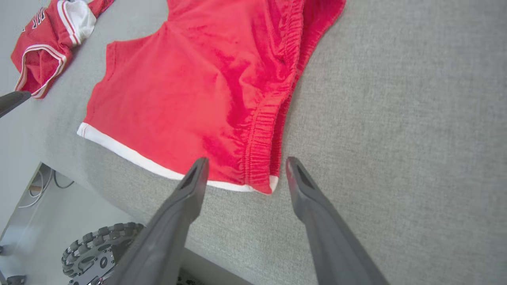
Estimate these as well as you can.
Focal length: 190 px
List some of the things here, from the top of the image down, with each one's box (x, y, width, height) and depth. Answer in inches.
1. red shorts: [78, 0, 267, 194], 7.1 in
2. red jersey: [11, 0, 103, 98], 14.7 in

